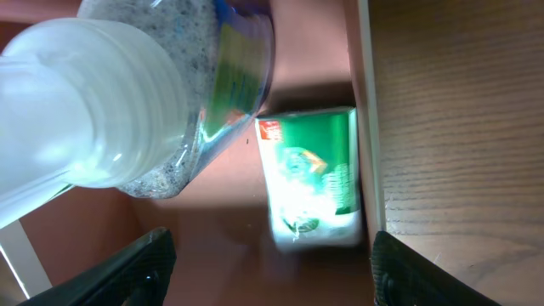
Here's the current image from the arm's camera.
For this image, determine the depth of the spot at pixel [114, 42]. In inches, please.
~2.5 inches
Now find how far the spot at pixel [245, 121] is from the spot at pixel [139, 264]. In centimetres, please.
~9.0 centimetres
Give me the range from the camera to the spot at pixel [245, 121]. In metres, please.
~0.147 metres
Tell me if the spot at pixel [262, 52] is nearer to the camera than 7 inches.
Yes
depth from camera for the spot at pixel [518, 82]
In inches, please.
~5.9 inches
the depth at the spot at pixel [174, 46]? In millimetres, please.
~74 millimetres
